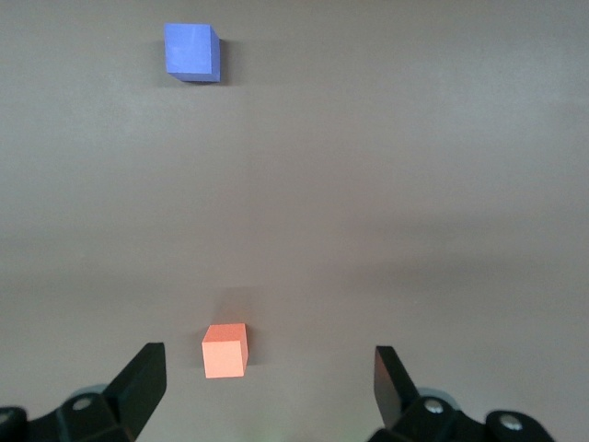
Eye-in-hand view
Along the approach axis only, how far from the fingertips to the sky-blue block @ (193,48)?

~0.33 m

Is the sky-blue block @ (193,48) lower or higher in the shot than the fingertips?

Higher

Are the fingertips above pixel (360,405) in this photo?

Yes

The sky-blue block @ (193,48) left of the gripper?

Yes

